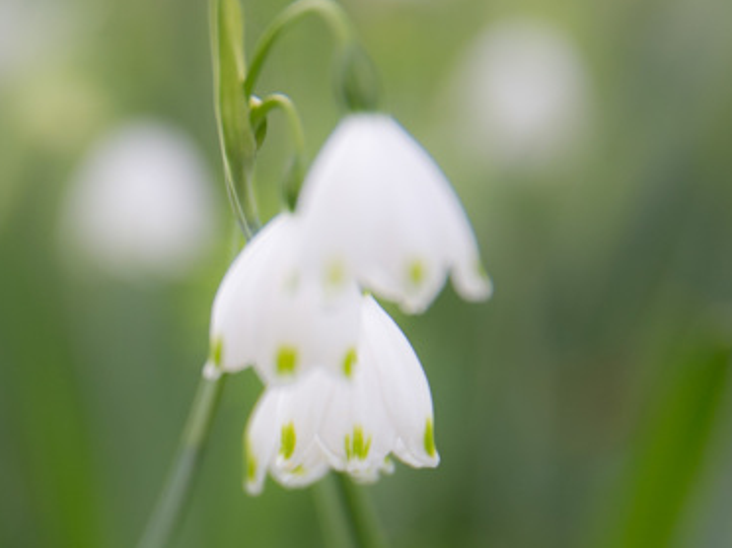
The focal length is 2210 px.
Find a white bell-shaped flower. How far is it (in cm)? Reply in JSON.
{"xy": [385, 217], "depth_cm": 20.4}
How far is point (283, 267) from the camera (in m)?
0.20
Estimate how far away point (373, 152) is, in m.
0.20
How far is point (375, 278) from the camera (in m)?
0.20
